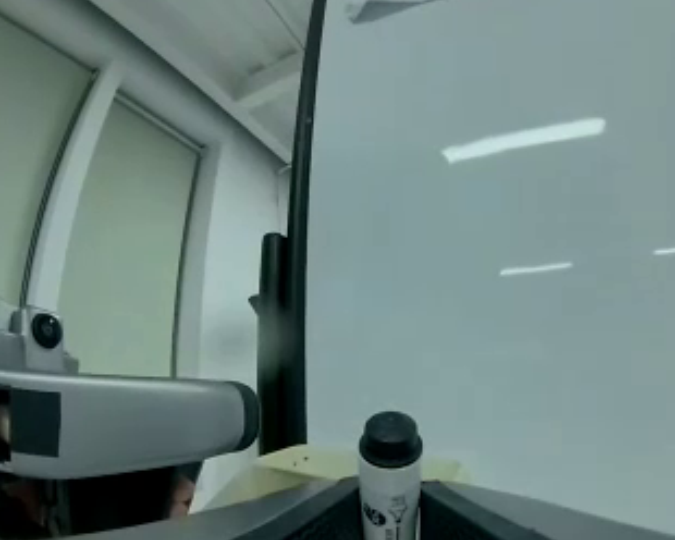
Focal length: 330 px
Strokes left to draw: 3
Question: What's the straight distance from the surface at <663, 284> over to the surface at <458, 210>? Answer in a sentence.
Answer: The distance is about 5 in.

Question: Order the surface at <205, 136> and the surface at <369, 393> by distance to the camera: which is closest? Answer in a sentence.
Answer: The surface at <369, 393> is closer.

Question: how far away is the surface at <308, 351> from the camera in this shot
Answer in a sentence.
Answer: It's 9 in away.

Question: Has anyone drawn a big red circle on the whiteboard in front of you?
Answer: No

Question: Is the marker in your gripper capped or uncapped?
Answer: Capped

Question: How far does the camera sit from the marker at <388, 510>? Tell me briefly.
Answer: Somewhere near 3 in.

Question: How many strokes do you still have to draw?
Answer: 3 strokes

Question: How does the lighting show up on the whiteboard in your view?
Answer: Ceiling lights reflect off the glossy board as bright white streaks.

